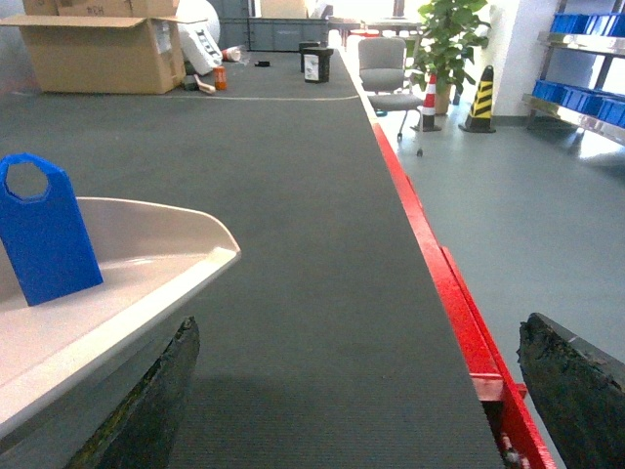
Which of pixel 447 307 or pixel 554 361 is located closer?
pixel 554 361

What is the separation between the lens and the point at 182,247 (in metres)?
0.31

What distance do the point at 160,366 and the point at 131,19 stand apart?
1.60m

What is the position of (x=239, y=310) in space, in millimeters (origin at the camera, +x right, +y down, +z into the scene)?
(-88, 74, 428)

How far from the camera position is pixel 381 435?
30.5 cm

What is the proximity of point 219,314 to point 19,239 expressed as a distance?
20.5 cm

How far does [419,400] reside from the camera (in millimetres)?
332

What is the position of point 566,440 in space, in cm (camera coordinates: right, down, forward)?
(5.2, 4.2, 8.2)

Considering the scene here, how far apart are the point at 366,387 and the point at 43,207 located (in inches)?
11.21

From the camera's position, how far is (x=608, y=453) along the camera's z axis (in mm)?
71

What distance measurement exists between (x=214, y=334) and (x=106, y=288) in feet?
0.45

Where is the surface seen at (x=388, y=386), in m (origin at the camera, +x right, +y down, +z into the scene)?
(0.060, 0.127, 0.344)

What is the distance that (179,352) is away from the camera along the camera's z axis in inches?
3.40

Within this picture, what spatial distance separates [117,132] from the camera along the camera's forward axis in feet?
3.38

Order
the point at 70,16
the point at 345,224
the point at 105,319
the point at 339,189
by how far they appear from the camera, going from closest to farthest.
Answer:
1. the point at 105,319
2. the point at 345,224
3. the point at 339,189
4. the point at 70,16

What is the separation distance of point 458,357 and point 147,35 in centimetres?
148.4

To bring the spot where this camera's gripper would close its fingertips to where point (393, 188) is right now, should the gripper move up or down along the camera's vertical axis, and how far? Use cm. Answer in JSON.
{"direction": "up", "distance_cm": 12.8}

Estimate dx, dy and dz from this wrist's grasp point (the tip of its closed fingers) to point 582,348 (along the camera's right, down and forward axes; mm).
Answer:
(65, 7, 8)

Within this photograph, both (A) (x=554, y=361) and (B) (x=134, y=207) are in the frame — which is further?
(B) (x=134, y=207)

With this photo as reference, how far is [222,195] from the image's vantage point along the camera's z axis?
70.7cm

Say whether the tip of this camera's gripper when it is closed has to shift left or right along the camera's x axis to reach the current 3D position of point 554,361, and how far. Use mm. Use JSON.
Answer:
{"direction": "right", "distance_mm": 42}

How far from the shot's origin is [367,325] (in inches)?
16.15

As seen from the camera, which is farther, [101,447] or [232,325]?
[232,325]

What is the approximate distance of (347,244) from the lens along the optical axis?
0.56m

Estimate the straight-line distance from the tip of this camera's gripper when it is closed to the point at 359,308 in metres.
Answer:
0.34

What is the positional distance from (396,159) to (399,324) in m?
0.53

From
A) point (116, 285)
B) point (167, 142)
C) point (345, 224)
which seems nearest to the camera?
point (116, 285)
